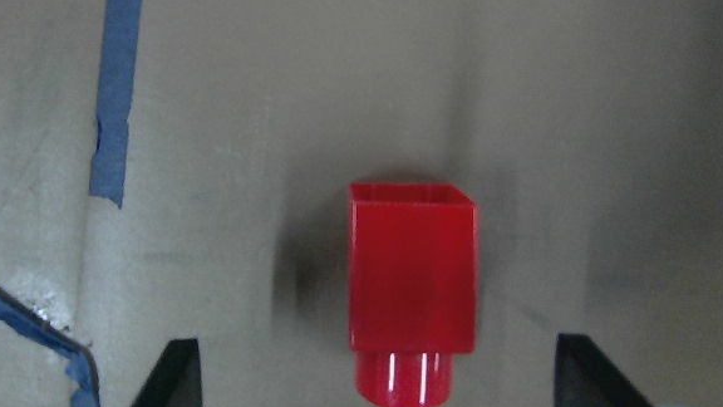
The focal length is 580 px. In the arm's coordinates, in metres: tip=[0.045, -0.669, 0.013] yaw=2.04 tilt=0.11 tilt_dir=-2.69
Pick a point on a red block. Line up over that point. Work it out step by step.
Red block: pixel (413, 295)
Where the gripper would land: (374, 349)
Error right in the picture: about 0.008 m
Error up in the picture: about 0.021 m
Picture right, in the arm's axes = (cos(yaw), sin(yaw)) = (cos(2.04), sin(2.04)) = (-0.452, 0.892)
Picture up, in the arm's axes = (-sin(yaw), cos(yaw)) = (-0.892, -0.452)
Move = error right * picture right + error up * picture up = 0.008 * (-0.452, 0.892) + 0.021 * (-0.892, -0.452) = (-0.022, -0.002) m
Target = tip + move = (0.045, -0.669) + (-0.022, -0.002) = (0.023, -0.671) m
Length of the move = sqrt((-0.022)^2 + (-0.002)^2) = 0.022 m
Lined up before the move (within 0.02 m)? 0.022 >= 0.02, so no
